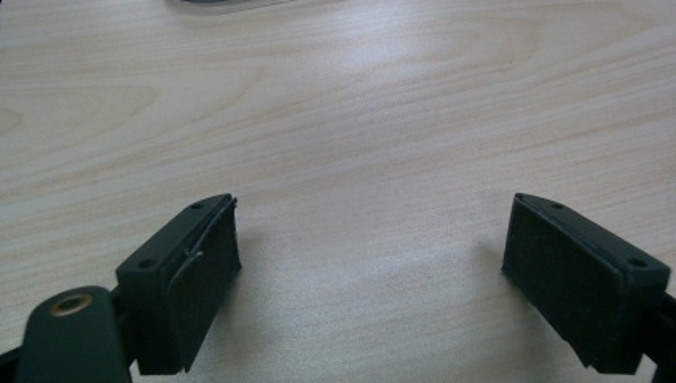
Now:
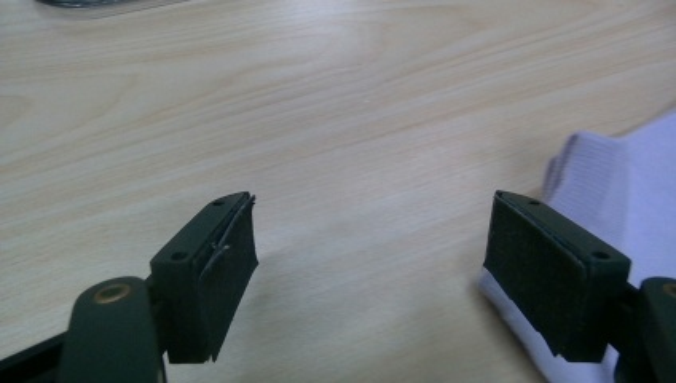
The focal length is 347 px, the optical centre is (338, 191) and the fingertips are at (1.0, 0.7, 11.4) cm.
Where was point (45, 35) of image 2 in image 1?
[173, 30]
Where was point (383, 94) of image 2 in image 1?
[544, 96]
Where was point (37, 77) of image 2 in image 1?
[164, 68]
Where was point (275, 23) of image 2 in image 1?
[408, 18]
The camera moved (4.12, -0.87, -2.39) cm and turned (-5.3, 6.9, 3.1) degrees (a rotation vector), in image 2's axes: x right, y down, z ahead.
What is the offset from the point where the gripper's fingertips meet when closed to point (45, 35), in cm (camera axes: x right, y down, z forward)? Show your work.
Same point in image 1: (173, 30)
Lens distortion: small
Without the rotation = (173, 30) rotated by (5.3, -6.9, -3.1) degrees = (97, -13)
Parallax in x = 97 − 45 = 52 px
Pixels from centre = 97 − 338 = -241 px
Depth = (focal length × move right − pixels from centre × move ahead) ÷ parallax = (347 × 4.12 − (-241) × (-2.39)) ÷ 52 = (1429.64 − 575.99) ÷ 52 = 853.65 ÷ 52 = 16.4 cm
Right of the camera ≈ -14.0 cm
Down from the camera ≈ -7.4 cm
From the fingertips = (right, down, depth) − fingertips = (-14.0, -7.4, 16.4) − (1.0, 0.7, 11.4) = (-15.0, -8.1, 5.0) cm
Between the fingers? no
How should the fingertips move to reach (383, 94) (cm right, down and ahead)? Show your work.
Same point in image 1: (544, 96)
Lens distortion: small
Without the rotation = (544, 96) rotated by (5.3, -6.9, -3.1) degrees = (490, 58)
Parallax in x = 490 − 383 = 107 px
Pixels from centre = 490 − 338 = 152 px
Depth = (focal length × move right − pixels from centre × move ahead) ÷ parallax = (347 × 4.12 − 152 × (-2.39)) ÷ 107 = (1429.64 − (-363.28)) ÷ 107 = 1792.92 ÷ 107 = 16.8 cm
Right of the camera = (x − centre x) × depth ÷ focal length = (383 − 338) × 16.8 ÷ 347 = 2.2 cm
Down from the camera = (y − centre y) × depth ÷ focal length = (94 − 191) × 16.8 ÷ 347 = -4.7 cm
From the fingertips = (right, down, depth) − fingertips = (2.2, -4.7, 16.8) − (1.0, 0.7, 11.4) = (1.2, -5.4, 5.4) cm
Between the fingers? no
